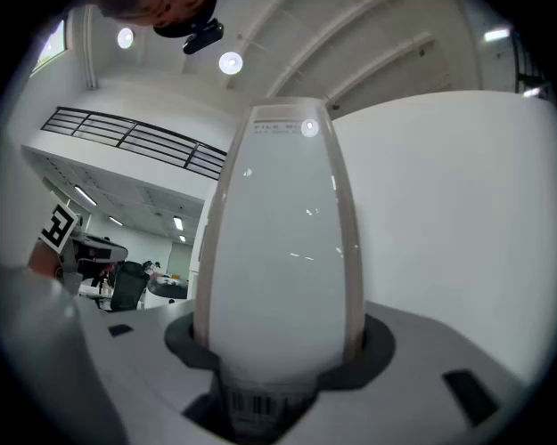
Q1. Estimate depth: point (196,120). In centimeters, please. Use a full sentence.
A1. The camera is separated from point (196,120) by 245.4 cm.

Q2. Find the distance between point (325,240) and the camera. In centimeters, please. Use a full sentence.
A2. The range from the camera to point (325,240) is 6.1 cm.

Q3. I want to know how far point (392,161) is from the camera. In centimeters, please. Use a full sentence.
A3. Point (392,161) is at a depth of 66.7 cm.

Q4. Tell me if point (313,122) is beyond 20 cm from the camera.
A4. No.

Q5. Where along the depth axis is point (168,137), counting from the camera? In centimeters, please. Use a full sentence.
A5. The camera is separated from point (168,137) by 197.4 cm.

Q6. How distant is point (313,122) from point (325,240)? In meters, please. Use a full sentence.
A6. The direct distance between point (325,240) and point (313,122) works out to 0.088 m.

